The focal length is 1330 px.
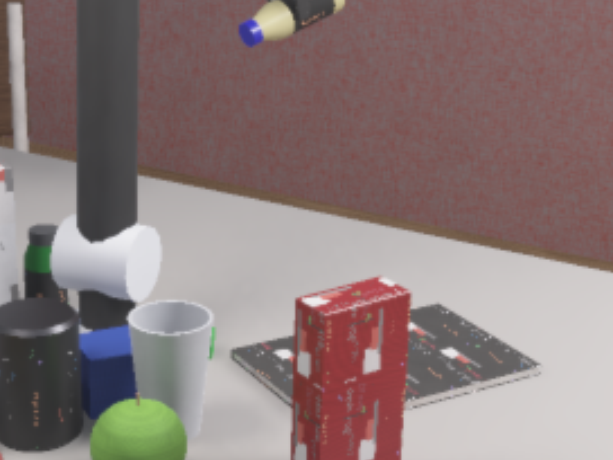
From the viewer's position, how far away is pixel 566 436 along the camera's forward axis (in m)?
1.145

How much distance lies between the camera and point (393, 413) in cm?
103.2

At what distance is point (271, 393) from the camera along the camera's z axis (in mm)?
1205

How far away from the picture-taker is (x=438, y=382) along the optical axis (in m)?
1.215

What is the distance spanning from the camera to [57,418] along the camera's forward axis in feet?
3.567

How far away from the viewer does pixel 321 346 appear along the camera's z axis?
96.8 cm

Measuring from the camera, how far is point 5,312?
108.8cm

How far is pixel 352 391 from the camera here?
0.997 metres

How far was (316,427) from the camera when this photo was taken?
99.3 centimetres
